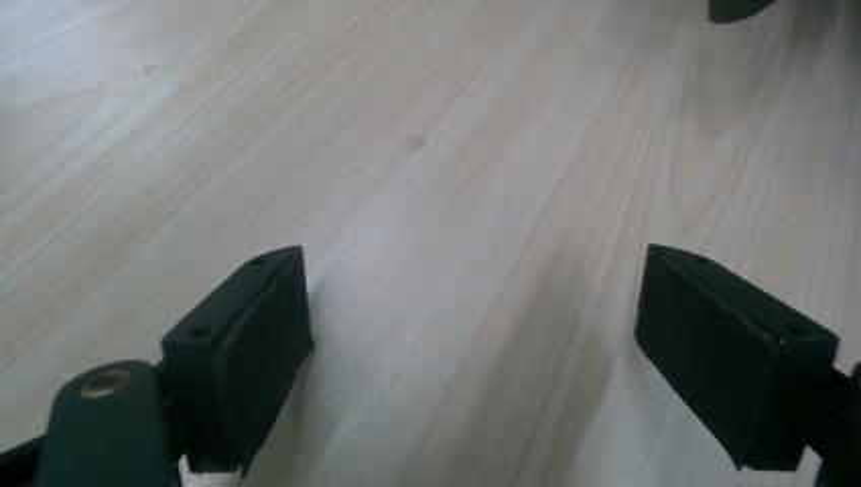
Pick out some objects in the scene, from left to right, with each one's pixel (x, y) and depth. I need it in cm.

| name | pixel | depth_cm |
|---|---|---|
| black object | [220, 388] | 6.7 |
| black object | [758, 372] | 7.1 |

